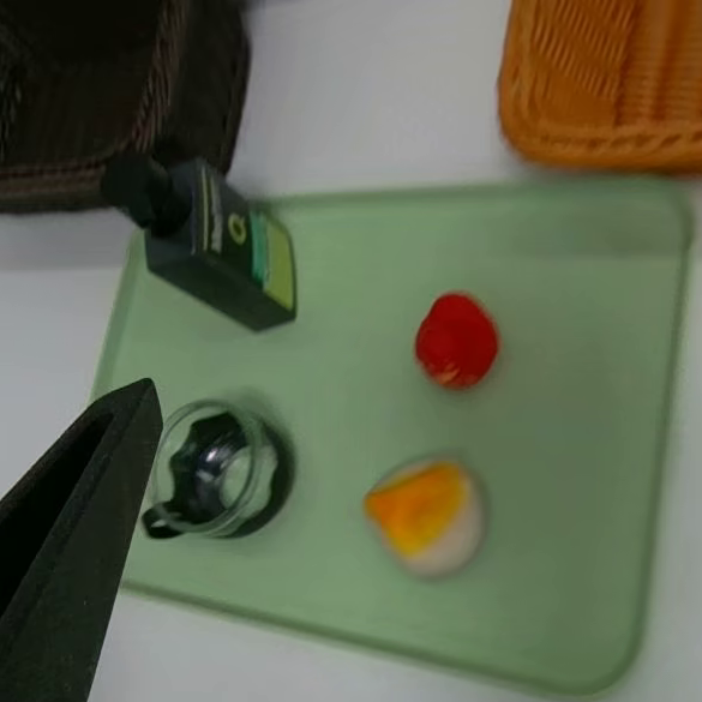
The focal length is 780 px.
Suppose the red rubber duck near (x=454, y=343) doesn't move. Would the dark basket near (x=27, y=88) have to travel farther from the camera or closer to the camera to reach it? closer
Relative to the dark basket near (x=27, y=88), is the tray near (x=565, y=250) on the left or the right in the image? right
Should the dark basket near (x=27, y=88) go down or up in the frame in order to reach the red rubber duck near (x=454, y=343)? down
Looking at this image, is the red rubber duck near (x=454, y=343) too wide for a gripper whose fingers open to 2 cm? Yes.
